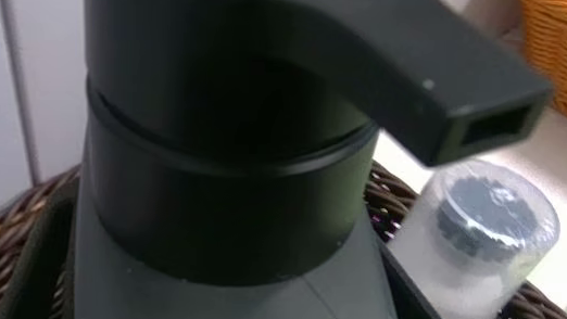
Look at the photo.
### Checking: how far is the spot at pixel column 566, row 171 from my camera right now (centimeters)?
48.3 cm

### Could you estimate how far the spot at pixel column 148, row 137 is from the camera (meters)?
0.094 m

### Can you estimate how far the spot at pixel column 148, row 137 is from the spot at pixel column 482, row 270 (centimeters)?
16.8 cm

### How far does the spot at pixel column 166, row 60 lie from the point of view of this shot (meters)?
0.084 m

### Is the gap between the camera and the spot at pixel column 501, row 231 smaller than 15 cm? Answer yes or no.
no

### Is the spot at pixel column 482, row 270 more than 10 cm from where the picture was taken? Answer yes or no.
yes

